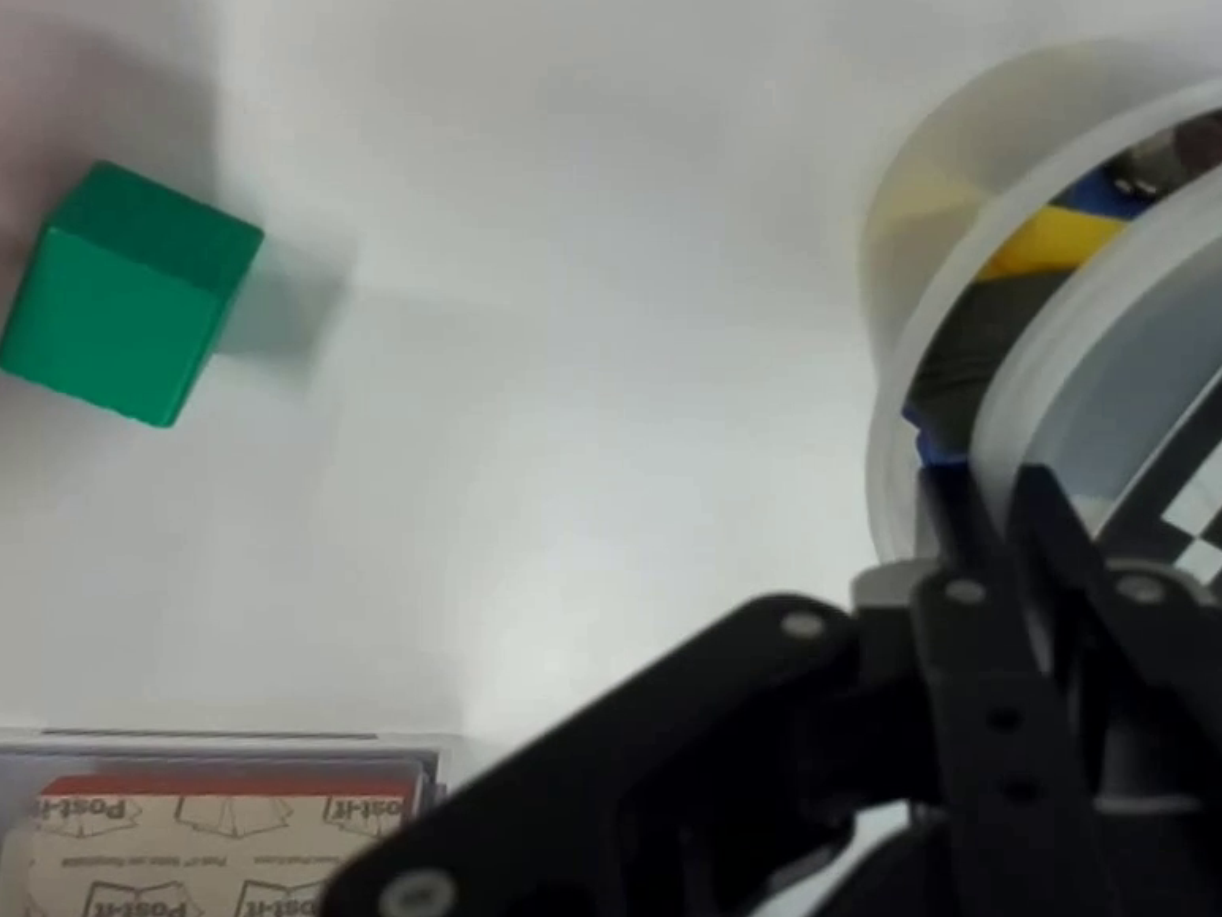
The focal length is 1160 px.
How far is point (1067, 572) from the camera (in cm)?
13.8
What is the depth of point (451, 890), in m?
0.09
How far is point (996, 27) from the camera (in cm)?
22.1
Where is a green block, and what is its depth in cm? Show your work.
Position in the image: (138, 258)
Endpoints: (80, 398), (171, 191)
Size in the image = sqrt((171 - 80)^2 + (398 - 191)^2) = 226 px
Actual size ≈ 4.0 cm
Depth = focal length * actual size / size in the image = 1160 * 4.0 / 226 = 20.5 cm
